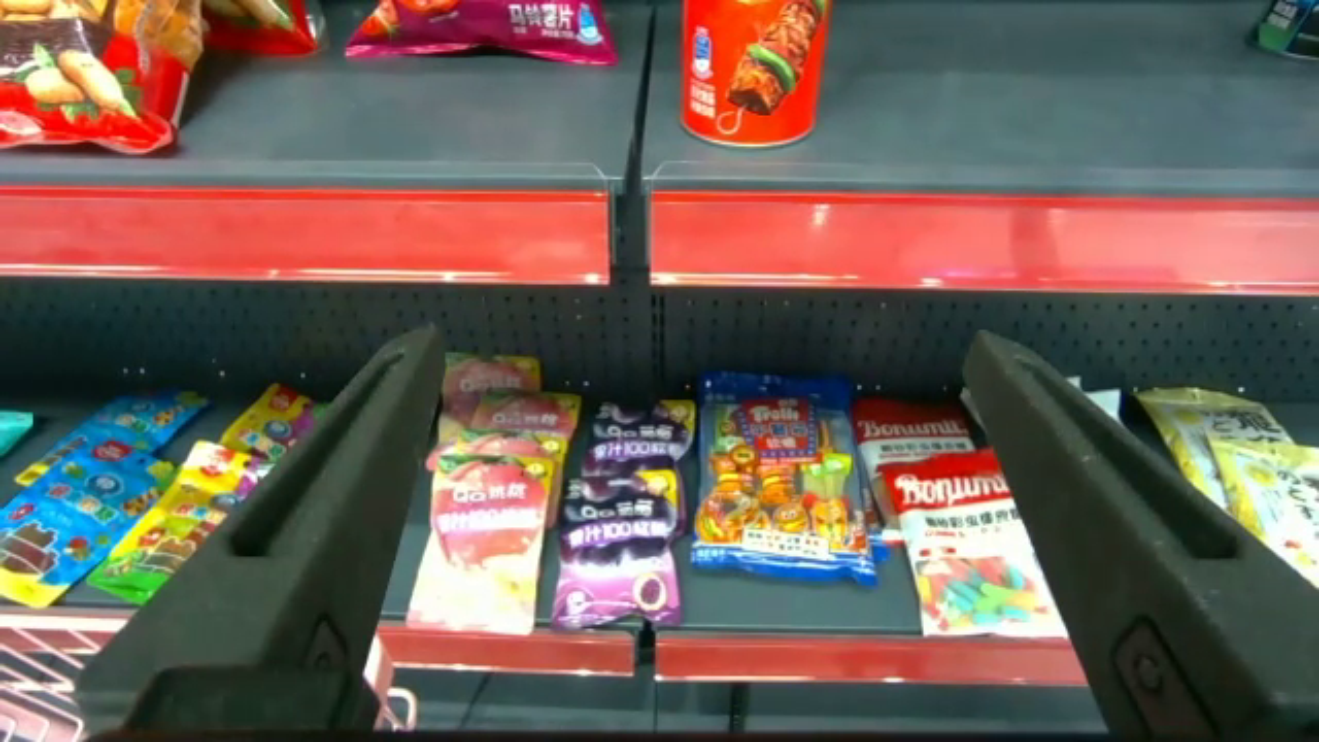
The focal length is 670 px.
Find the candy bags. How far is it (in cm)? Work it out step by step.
Location: (617, 538)
Edges: (562, 509), (686, 518)
Span in pixels = √((686 - 562)² + (518 - 509)²) = 124 px
Actual span ≈ 11.7 cm
Depth = focal length × actual span / span in pixels = 670 × 11.7 / 124 = 63.2 cm
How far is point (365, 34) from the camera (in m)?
0.413
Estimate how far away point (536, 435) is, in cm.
68.5
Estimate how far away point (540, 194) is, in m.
0.280
